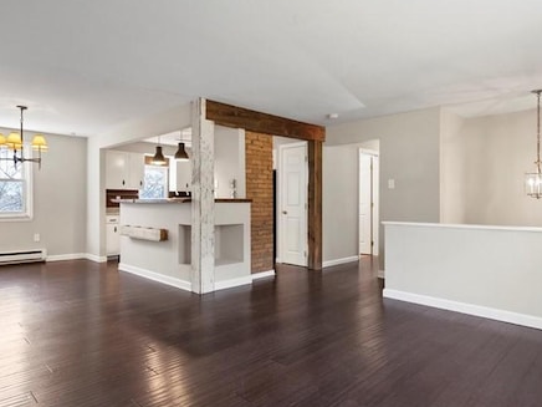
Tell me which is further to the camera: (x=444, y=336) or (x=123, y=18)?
(x=444, y=336)

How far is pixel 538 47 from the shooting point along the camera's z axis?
10.8 ft

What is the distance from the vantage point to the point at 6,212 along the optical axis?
6.36 m

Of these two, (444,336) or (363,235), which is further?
(363,235)

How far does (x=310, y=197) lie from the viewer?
6568mm

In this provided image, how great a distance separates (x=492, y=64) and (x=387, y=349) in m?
2.76

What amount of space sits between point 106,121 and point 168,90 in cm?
217

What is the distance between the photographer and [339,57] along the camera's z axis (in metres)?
3.40

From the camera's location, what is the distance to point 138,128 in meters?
5.79

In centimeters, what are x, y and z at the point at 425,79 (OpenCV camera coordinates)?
(160, -130, 406)

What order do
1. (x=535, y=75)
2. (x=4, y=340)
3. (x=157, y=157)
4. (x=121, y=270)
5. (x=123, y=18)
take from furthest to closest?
(x=157, y=157), (x=121, y=270), (x=535, y=75), (x=4, y=340), (x=123, y=18)

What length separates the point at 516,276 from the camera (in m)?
3.84

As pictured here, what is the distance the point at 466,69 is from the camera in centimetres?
380

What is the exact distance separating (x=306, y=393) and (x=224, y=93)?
337 cm

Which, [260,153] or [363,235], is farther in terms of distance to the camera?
[363,235]

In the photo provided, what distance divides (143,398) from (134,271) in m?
3.96

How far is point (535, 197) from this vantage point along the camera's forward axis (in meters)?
5.55

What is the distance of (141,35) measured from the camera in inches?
110

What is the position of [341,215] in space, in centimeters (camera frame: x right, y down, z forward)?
(128, 23, 710)

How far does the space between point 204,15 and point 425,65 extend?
2.20m

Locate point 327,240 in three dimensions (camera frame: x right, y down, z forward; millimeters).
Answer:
(977, 657, 6754)

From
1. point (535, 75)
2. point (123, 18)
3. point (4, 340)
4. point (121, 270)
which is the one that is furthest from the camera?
point (121, 270)

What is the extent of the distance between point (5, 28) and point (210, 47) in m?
1.54
